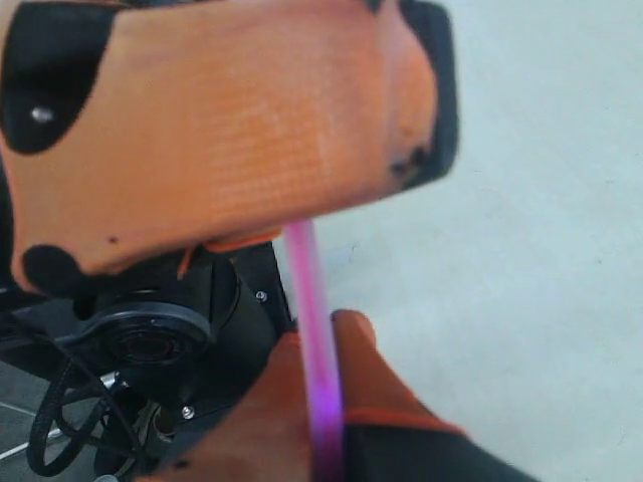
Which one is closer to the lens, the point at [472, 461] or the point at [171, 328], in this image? the point at [472, 461]
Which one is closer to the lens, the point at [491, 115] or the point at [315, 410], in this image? the point at [315, 410]
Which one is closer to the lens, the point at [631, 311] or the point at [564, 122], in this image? the point at [631, 311]
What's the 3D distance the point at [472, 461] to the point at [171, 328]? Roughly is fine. around 24 cm
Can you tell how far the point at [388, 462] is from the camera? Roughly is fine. around 6 cm
